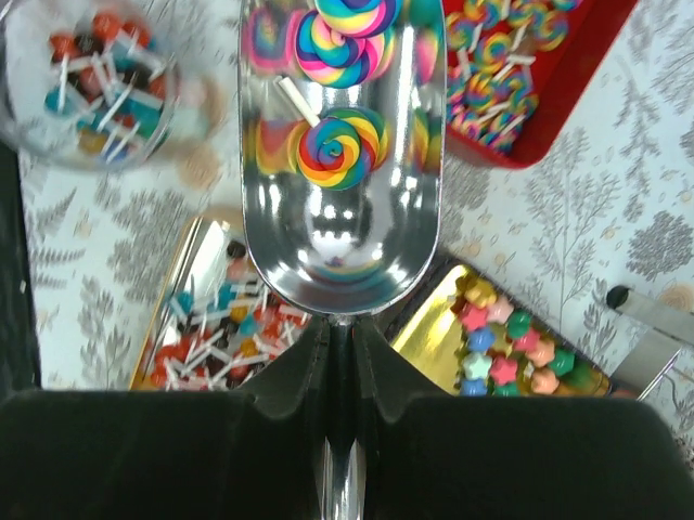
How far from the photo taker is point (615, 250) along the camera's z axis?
0.352 meters

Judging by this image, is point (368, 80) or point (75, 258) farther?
point (75, 258)

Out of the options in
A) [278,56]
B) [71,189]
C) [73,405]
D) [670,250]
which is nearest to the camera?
[73,405]

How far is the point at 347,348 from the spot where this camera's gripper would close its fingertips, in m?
0.039

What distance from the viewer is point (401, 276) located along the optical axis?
0.125 metres

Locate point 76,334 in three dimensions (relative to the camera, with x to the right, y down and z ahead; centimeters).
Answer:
(-20.0, 5.1, 31.1)

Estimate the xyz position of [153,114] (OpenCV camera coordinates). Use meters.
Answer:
(-0.114, -0.089, 0.249)

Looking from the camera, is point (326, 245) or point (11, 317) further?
point (11, 317)

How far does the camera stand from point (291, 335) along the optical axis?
31.7cm

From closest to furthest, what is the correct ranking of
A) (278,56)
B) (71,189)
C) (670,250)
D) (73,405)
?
1. (73,405)
2. (278,56)
3. (71,189)
4. (670,250)

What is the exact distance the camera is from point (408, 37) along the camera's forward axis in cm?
11.8

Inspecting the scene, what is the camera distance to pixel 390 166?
0.122 m

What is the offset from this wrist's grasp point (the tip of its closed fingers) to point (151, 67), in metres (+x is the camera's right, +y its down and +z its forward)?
(-0.110, -0.132, 0.091)

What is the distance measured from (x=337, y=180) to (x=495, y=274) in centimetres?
25.7

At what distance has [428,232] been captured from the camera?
12.4 cm

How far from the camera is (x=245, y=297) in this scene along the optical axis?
1.027ft

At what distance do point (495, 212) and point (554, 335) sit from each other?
4.13 inches

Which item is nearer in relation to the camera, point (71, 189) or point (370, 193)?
point (370, 193)

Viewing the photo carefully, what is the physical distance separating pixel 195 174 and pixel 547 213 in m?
0.268

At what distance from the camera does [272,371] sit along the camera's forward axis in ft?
0.298

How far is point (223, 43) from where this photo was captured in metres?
0.278

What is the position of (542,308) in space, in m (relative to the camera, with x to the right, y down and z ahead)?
(0.164, 0.036, 0.356)

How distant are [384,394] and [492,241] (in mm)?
284

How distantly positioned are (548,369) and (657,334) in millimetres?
83

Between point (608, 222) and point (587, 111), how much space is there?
3.61 inches

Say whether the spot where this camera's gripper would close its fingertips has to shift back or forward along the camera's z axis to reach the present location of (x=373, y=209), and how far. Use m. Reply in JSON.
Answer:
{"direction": "back", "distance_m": 0.027}

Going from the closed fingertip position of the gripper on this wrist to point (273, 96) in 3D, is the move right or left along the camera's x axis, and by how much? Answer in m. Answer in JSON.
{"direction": "left", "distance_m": 0.018}
